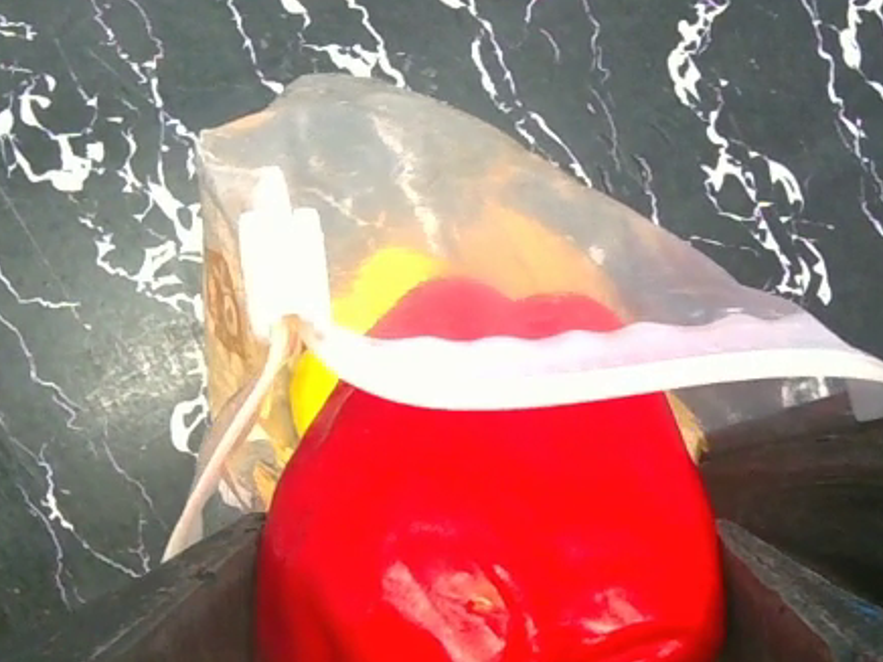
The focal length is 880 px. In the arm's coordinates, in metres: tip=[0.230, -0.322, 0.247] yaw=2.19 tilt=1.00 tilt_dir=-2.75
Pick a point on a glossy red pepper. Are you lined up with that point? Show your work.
Glossy red pepper: at (489, 624)
Going straight down, the gripper lands at: (486, 539)
Offset right in the picture ≈ -0.011 m
Offset up in the picture ≈ -0.009 m
Picture right, in the arm's axes = (cos(yaw), sin(yaw)) = (cos(2.19), sin(2.19)) = (-0.580, 0.814)
Picture up, in the arm's axes = (-sin(yaw), cos(yaw)) = (-0.814, -0.580)
Move = offset right · picture right + offset up · picture up = -0.011 · (-0.580, 0.814) + (-0.009) · (-0.814, -0.580) = (0.014, -0.004) m
Goal = tip + move = (0.230, -0.322) + (0.014, -0.004) = (0.244, -0.326) m
Distance to move = √(0.014² + (-0.004)²) = 0.015 m
Lined up (within 0.02 m)? 0.015 < 0.02, so yes
